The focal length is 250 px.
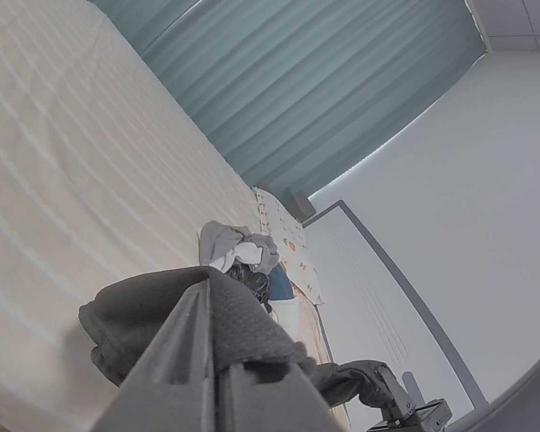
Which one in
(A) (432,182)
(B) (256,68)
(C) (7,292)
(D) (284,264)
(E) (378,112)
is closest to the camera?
(C) (7,292)

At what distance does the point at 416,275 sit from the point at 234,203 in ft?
2.90

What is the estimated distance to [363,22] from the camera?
56.48 inches

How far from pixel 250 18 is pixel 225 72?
424 millimetres

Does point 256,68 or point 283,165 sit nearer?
point 256,68

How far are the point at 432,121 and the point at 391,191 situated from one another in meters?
0.75

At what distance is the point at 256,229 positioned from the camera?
1.20 metres

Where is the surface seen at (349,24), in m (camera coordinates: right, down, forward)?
(0.646, -1.312, 1.435)

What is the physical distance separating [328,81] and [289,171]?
749 millimetres

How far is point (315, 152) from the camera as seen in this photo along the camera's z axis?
1919mm

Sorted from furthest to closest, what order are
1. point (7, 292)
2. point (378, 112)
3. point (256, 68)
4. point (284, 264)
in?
point (378, 112), point (256, 68), point (284, 264), point (7, 292)

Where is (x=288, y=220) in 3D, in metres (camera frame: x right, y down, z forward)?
(0.117, 0.031, 1.579)

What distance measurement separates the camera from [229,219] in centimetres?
97.0

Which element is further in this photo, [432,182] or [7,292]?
[432,182]

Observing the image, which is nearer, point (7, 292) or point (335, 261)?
point (7, 292)

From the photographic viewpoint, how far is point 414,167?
5.068ft

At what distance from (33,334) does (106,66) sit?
0.89 meters

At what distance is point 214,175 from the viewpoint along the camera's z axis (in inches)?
44.12

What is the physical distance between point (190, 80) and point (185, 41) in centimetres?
28.5

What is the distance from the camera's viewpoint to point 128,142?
0.58m

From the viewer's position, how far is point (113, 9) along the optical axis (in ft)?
3.59

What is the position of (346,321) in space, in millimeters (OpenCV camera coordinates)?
(350, 479, 1111)

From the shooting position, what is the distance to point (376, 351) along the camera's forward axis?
932 mm
